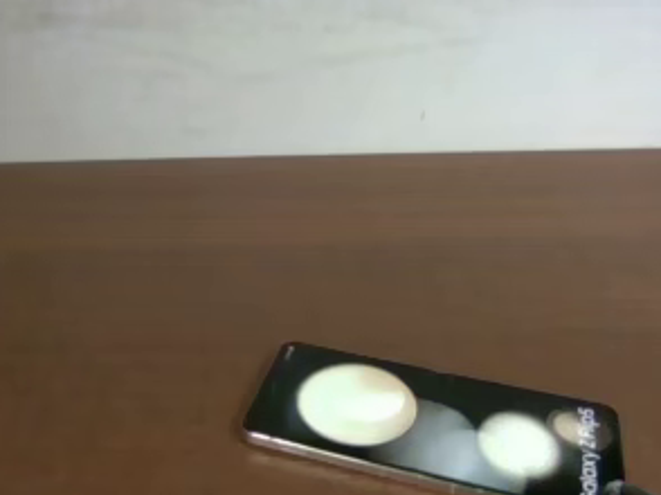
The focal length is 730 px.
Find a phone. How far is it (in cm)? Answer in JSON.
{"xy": [408, 424], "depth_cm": 33.8}
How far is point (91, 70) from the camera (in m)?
0.59
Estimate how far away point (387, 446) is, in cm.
32.7
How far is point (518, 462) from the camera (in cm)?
31.6
